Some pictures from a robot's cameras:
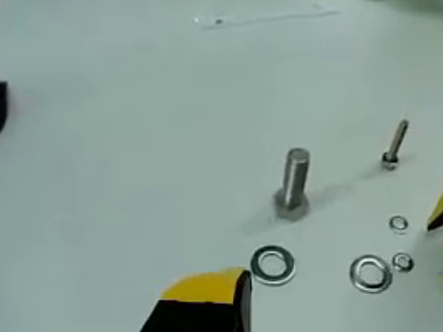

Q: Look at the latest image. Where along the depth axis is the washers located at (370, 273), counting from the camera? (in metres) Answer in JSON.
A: {"result_m": 0.27}
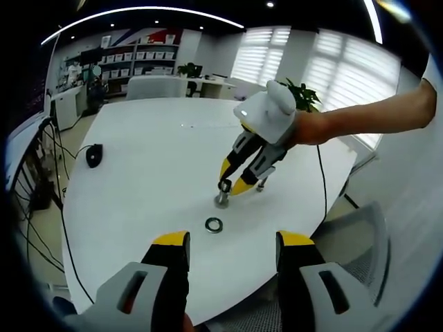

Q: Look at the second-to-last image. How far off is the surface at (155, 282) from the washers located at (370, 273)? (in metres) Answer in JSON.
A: {"result_m": 0.18}
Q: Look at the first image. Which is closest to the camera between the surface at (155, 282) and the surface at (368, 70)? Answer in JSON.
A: {"result": "surface at (155, 282)"}
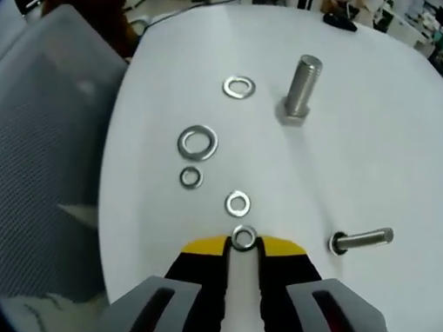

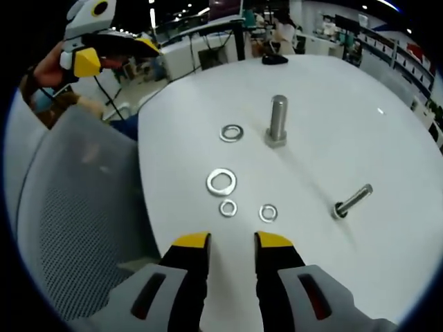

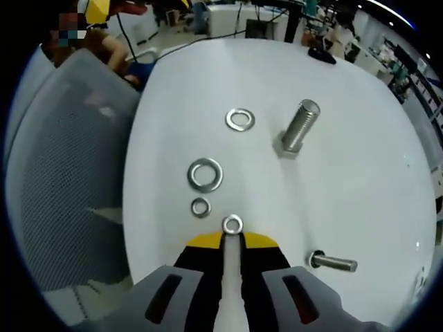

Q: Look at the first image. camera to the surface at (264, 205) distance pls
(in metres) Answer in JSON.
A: {"result_m": 0.33}
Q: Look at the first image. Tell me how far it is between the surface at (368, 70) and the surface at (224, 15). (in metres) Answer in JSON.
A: {"result_m": 0.29}
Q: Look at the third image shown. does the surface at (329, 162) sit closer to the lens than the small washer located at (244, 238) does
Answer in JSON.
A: {"result": false}
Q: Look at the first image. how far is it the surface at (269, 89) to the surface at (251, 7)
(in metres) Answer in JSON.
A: {"result_m": 0.29}
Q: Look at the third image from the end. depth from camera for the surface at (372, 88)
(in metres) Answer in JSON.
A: {"result_m": 0.19}
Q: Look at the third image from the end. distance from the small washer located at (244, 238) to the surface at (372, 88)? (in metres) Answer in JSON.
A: {"result_m": 0.28}
